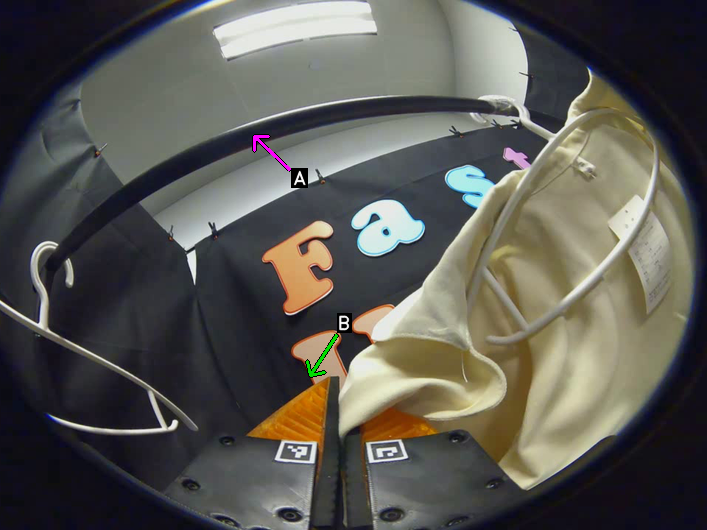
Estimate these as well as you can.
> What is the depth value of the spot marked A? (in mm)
Roughly 109 millimetres
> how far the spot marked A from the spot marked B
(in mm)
Roughly 643 millimetres
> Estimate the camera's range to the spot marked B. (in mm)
Roughly 579 millimetres
